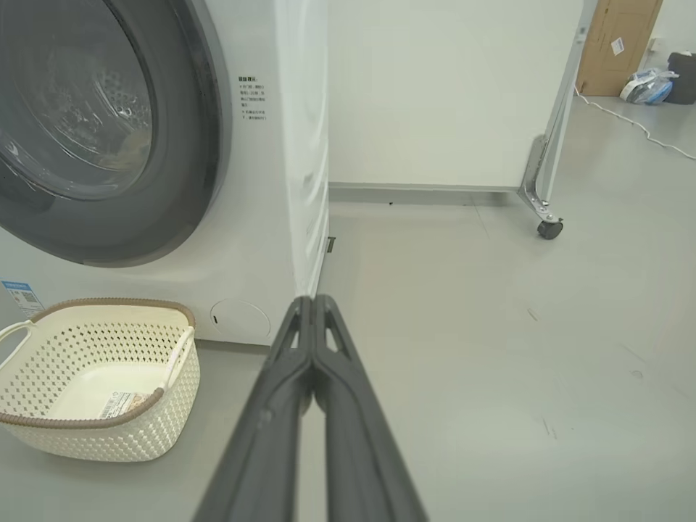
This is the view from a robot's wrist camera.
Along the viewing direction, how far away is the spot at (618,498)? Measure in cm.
~49.9 centimetres.
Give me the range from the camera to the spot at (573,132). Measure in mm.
~1939 millimetres.
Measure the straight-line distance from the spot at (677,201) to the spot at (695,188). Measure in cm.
~18.3 centimetres.
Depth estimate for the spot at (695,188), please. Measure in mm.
~1361 millimetres.
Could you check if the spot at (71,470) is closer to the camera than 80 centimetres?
Yes.
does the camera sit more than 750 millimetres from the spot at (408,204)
Yes.
